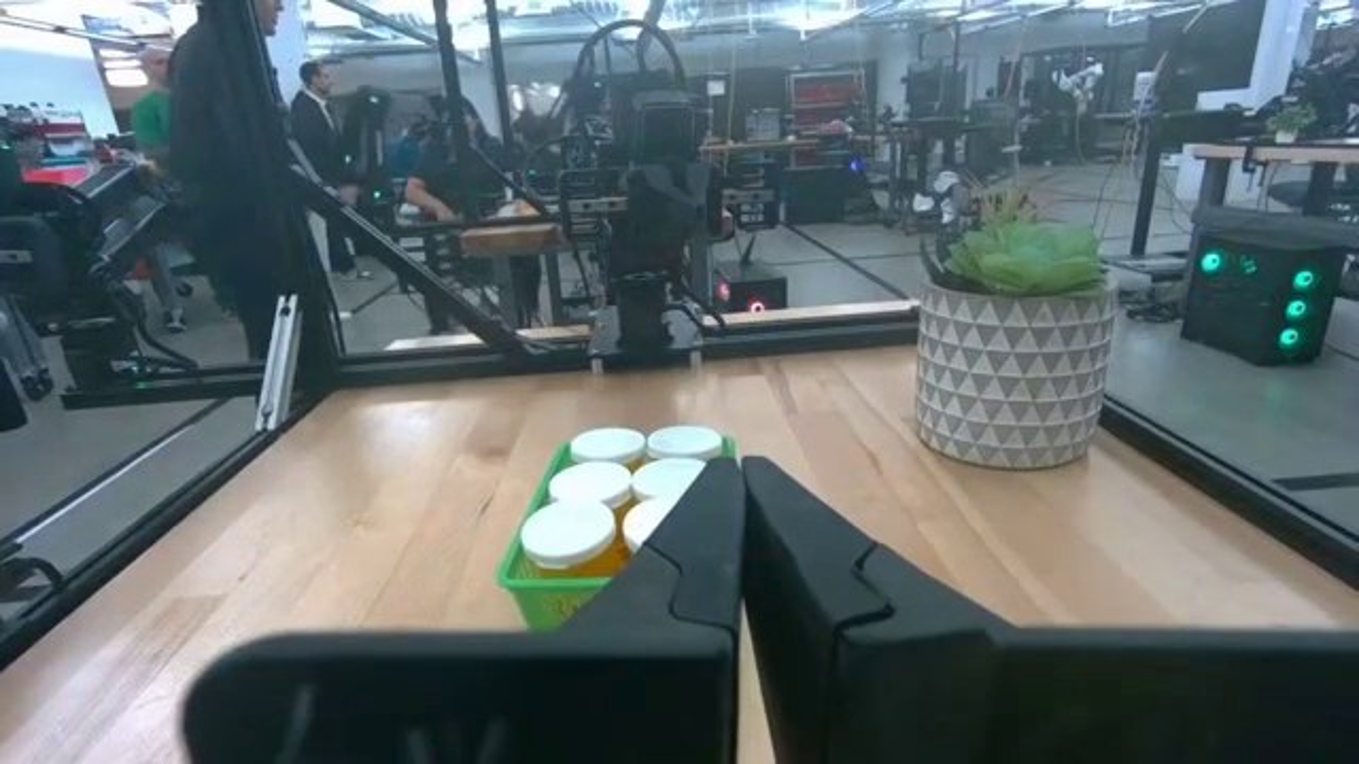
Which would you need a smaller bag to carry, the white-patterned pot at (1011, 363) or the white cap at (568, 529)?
the white cap

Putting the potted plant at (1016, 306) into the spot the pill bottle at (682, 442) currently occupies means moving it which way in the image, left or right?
left

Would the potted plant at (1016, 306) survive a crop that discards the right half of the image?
no

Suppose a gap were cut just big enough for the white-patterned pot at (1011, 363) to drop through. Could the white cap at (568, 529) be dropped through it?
yes

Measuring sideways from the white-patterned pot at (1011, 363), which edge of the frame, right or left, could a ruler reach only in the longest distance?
left

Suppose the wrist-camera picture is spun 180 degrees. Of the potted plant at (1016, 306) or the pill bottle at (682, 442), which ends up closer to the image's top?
the pill bottle

